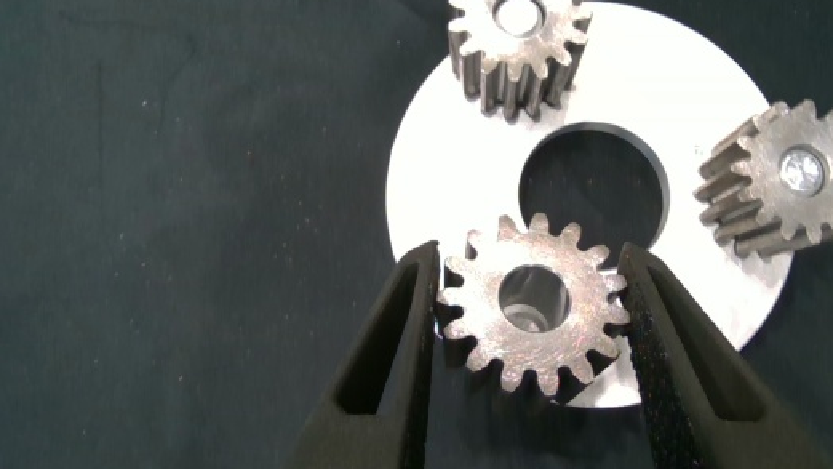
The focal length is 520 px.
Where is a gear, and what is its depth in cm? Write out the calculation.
Position in the image: (781, 172)
Edges: (766, 111), (803, 247)
Size in the image = √((803 - 766)² + (247 - 111)²) = 141 px
Real size ≈ 4.1 cm
Distance = focal length · real size / size in the image = 520 · 4.1 / 141 = 15.1 cm
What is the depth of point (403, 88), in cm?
18.5
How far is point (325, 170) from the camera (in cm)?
18.1
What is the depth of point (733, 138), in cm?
15.3
